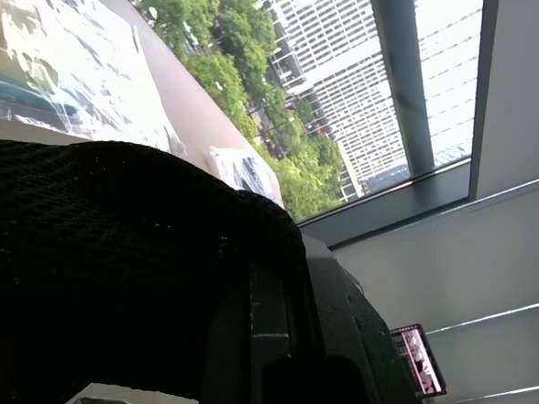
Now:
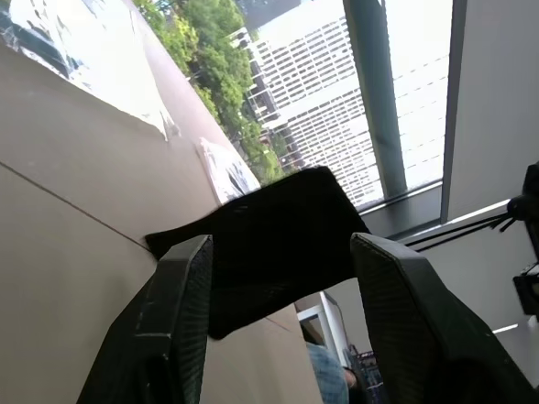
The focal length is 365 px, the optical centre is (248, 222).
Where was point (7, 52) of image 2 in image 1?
[0, 124]
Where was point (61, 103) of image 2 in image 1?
hidden
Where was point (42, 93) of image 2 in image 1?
hidden
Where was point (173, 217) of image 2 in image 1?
hidden
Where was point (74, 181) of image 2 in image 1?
hidden
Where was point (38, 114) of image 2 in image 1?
hidden
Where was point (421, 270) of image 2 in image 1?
on the gripper
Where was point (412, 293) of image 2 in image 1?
on the gripper
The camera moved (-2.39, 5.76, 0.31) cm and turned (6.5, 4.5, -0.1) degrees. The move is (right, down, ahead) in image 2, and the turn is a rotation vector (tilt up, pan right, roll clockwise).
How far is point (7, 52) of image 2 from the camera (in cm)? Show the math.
In image 1: (0, 124)
Lens distortion: too large to triangulate
Depth ~ 18.8 cm
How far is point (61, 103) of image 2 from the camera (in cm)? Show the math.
In image 1: hidden, so can't triangulate
Depth ~ 21.7 cm
